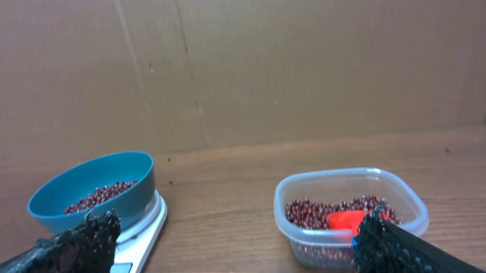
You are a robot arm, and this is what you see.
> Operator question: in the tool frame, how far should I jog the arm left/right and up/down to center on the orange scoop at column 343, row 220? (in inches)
4.6 inches to the right, then 5.3 inches down.
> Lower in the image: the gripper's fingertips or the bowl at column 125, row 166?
The gripper's fingertips.
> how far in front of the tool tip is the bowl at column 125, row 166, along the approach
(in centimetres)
30.3 centimetres.
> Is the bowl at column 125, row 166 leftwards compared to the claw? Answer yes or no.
Yes.
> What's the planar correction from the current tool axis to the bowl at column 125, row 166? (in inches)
8.2 inches to the left, then 6.4 inches down.
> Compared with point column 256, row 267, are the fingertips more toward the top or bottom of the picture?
Top.
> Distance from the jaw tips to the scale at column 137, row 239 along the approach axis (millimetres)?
180 millimetres.
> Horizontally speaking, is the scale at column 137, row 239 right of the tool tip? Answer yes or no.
No.
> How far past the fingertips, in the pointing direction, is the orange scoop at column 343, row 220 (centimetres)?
14.6 centimetres.
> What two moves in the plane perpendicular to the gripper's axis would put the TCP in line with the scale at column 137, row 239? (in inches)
5.8 inches to the left, then 8.1 inches down.
